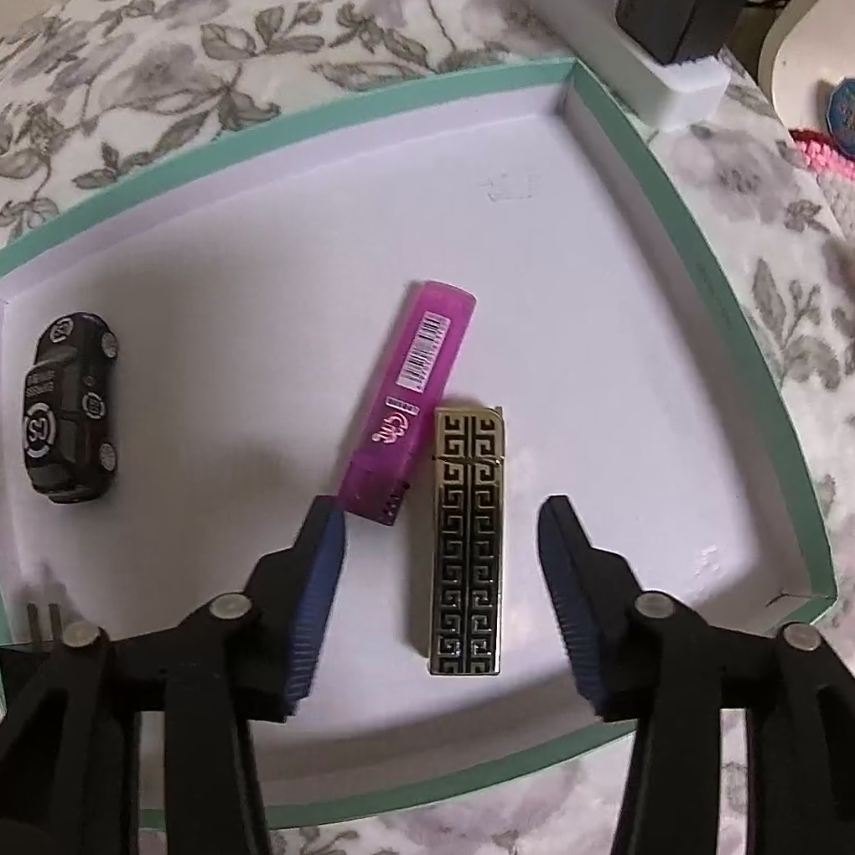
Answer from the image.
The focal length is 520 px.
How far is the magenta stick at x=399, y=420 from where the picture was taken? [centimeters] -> 16 centimeters
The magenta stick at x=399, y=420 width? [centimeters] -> 2 centimeters
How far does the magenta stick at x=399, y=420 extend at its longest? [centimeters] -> 8 centimeters
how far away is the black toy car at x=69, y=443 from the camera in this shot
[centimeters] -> 14 centimeters
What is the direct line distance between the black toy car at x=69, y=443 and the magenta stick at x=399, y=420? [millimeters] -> 114 millimeters
